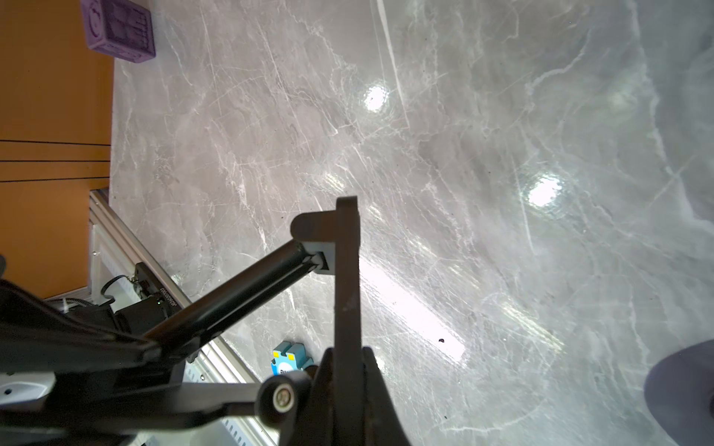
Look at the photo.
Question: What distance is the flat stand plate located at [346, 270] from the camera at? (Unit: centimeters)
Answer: It's roughly 8 cm from the lens.

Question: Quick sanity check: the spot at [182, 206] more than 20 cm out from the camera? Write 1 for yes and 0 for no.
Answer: 1

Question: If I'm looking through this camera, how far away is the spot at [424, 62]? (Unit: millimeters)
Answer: Close to 195 mm.

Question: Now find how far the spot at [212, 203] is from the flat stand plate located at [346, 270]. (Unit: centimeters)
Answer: Around 33 cm.

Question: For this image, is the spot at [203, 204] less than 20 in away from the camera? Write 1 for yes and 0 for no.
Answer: 1

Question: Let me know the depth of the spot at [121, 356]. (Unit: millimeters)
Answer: Around 75 mm.

